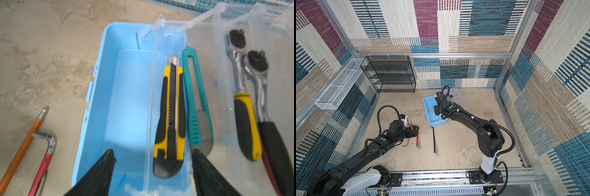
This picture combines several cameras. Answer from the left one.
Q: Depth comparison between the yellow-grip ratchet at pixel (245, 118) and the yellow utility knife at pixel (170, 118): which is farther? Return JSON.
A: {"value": "yellow utility knife"}
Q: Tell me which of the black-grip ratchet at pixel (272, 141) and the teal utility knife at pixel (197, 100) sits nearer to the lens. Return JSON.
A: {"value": "black-grip ratchet"}
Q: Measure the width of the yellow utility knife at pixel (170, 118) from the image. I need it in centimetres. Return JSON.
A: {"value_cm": 3.5}
